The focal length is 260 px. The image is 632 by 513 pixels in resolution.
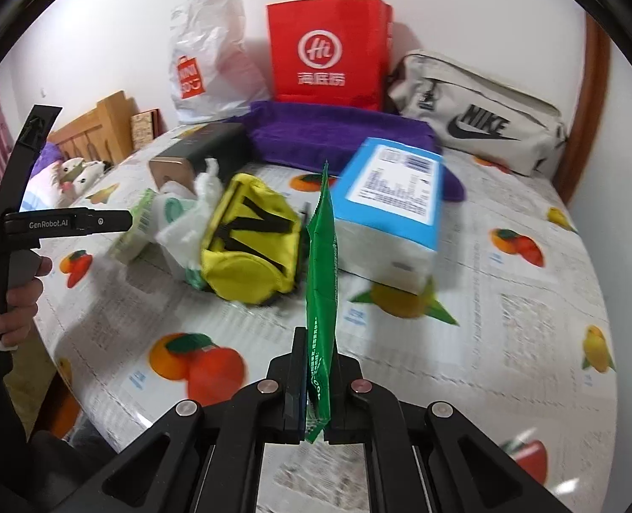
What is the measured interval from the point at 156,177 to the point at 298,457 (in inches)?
13.36

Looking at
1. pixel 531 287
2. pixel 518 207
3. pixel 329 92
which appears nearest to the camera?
pixel 531 287

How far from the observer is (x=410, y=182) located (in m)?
0.209

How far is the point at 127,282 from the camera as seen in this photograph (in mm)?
213

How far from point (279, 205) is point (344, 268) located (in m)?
0.076

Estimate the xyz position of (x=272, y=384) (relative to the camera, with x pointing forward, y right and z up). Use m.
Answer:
(0.071, -0.013, -0.039)

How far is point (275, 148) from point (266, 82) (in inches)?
13.35

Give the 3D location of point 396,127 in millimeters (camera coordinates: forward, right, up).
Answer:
(423, 147, 239)

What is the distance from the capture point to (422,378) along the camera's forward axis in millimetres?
151

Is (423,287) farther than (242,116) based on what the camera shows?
No

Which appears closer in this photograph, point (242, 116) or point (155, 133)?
point (242, 116)

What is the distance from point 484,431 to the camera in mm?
117

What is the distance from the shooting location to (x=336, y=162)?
12.37 inches

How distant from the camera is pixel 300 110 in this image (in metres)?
0.473

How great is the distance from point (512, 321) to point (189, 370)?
26.4 centimetres

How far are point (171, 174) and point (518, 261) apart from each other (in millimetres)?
411

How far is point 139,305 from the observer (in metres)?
0.196

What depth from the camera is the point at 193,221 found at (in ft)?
0.558

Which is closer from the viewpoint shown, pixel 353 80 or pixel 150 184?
pixel 150 184

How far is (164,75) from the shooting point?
2.026 feet

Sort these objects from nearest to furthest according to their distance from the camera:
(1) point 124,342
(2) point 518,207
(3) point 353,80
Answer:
(1) point 124,342 < (2) point 518,207 < (3) point 353,80

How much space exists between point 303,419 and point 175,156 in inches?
12.10

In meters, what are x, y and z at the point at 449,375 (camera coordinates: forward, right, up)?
(0.150, 0.093, -0.082)
